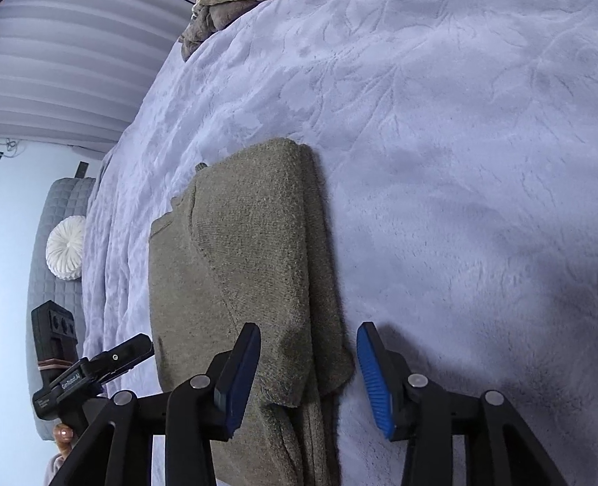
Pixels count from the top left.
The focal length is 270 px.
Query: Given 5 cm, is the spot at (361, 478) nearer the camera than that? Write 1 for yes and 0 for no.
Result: 0
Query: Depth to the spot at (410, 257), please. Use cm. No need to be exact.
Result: 11 cm
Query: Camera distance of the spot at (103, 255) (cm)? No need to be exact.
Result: 89 cm
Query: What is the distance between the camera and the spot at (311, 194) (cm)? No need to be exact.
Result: 16 cm
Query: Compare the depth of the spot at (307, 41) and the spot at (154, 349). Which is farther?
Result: the spot at (154, 349)
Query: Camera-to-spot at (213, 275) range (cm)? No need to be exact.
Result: 18 cm
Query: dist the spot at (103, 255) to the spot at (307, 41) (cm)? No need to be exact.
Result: 109 cm
